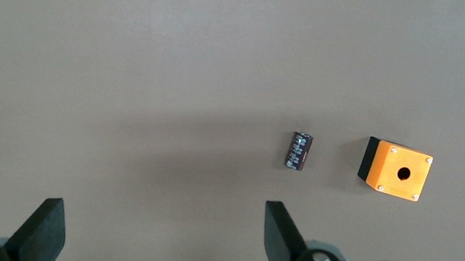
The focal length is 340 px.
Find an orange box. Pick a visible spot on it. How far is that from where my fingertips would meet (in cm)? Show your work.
Where the fingertips would meet: at (168, 209), depth ≈ 16.4 cm
Orange box: at (395, 169), depth ≈ 54.4 cm
Forward = object depth - fingertip depth = 54.4 - 16.4 = 38.0 cm
Right of the fingertips ≈ 34.0 cm
Down from the fingertips ≈ 7.6 cm
Distance = √(forward² + right² + down²) = √(38.0² + 34.0² + 7.6²) = 51.6 cm
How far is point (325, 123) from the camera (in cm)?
59.6
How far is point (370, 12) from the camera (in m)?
0.577
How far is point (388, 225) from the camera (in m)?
0.612
